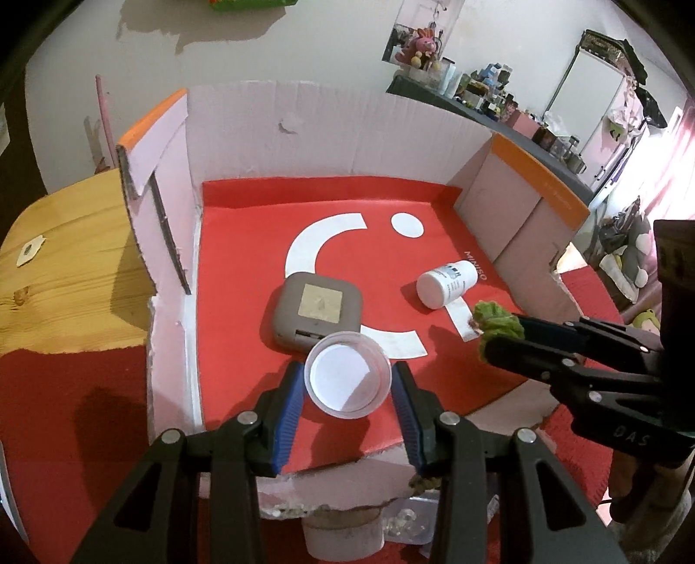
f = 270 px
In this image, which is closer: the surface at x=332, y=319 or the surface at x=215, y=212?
the surface at x=332, y=319
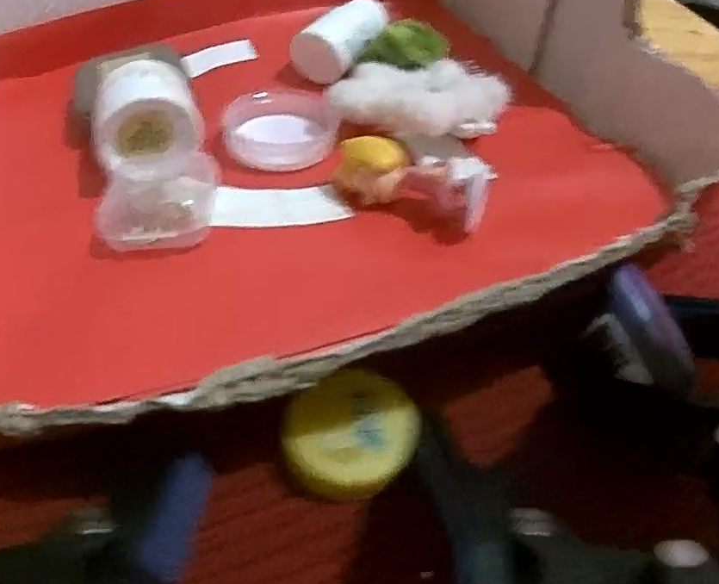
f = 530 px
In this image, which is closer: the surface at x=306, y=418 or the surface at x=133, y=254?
the surface at x=306, y=418
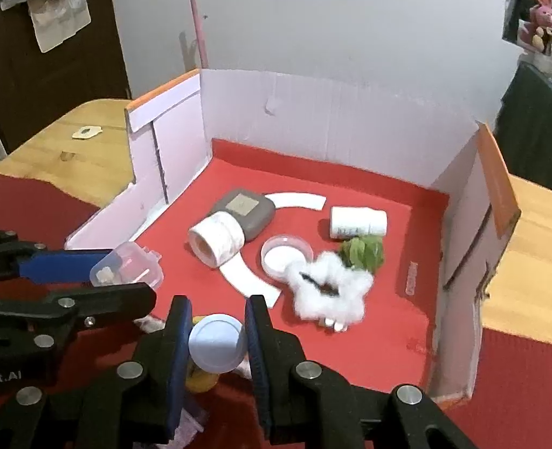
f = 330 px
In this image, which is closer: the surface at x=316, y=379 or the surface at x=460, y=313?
the surface at x=316, y=379
